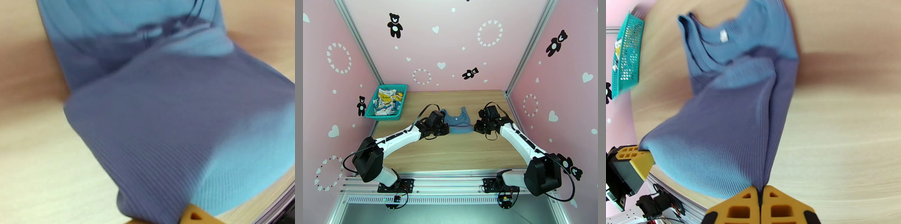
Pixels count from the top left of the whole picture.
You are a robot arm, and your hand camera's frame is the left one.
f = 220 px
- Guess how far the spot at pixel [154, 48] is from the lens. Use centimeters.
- 19.5 centimeters
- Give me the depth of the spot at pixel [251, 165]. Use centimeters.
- 11.2 centimeters
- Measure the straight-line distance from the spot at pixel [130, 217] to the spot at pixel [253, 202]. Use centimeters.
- 31.2 centimeters
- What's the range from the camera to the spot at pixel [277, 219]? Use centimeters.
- 34.7 centimeters
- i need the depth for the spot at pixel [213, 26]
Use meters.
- 0.243 meters
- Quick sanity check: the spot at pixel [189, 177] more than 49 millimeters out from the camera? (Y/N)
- Y
